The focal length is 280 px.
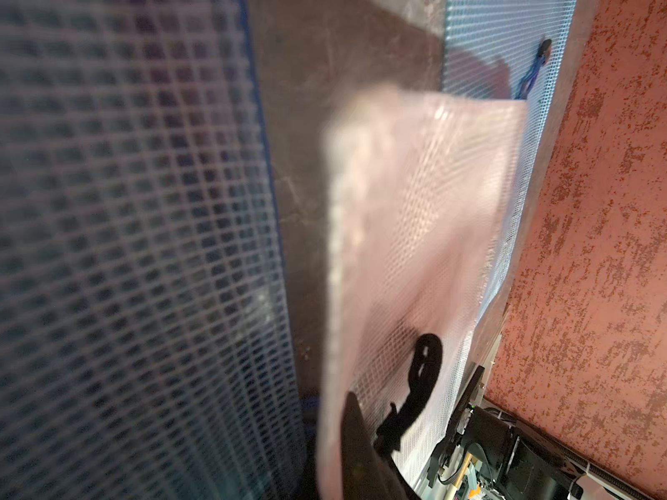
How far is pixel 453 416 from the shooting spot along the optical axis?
1.341ft

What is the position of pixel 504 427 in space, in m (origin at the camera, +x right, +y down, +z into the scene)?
(0.244, 0.236, 0.392)

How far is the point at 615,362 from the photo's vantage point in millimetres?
537

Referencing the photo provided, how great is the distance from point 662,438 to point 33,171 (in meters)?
0.895

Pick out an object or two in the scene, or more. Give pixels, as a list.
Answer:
- bag (420,207)

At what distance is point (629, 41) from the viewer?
1.372ft

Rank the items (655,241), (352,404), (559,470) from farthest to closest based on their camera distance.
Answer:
(655,241)
(559,470)
(352,404)

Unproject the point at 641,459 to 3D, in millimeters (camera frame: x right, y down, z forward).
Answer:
(624, 397, 549)

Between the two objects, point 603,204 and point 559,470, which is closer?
point 559,470

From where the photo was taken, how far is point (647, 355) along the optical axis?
0.501 m

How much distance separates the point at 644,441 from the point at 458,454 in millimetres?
464

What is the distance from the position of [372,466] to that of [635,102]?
0.655 metres

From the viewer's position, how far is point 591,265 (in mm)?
521

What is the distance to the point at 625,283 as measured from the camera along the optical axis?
1.624 ft

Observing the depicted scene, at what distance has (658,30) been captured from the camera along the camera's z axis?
398 millimetres

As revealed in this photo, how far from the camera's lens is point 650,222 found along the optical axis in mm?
454

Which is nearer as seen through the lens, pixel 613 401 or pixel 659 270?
pixel 659 270

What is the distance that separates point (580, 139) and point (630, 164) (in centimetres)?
8.3
